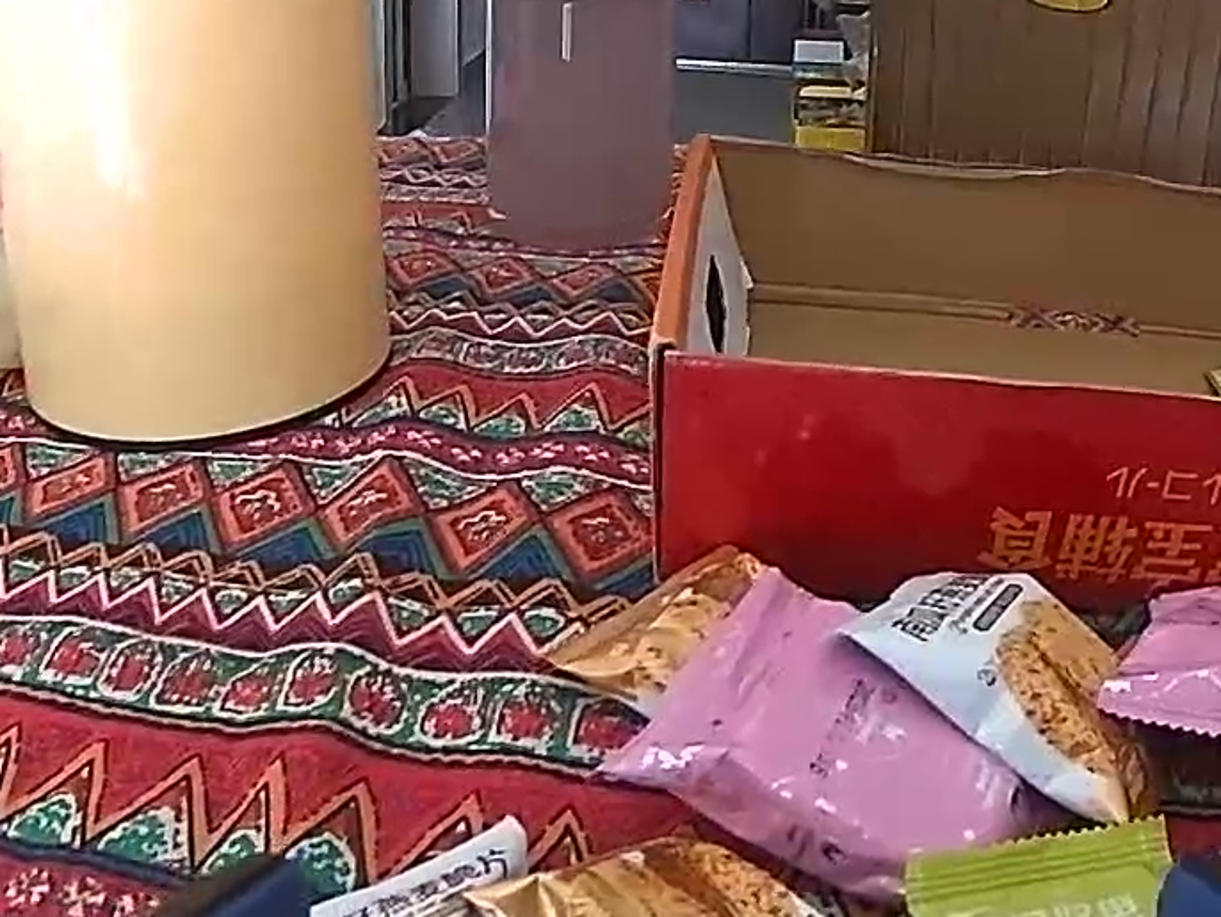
(1) Scanning the photo from its right edge to its left, does the centre come before or after the red box near 1004,301?
Solution: After.
(2) With pixel x increasing to the right, is the image centre's x minus the red box near 1004,301's x-coordinate negative or positive?
Solution: Negative.
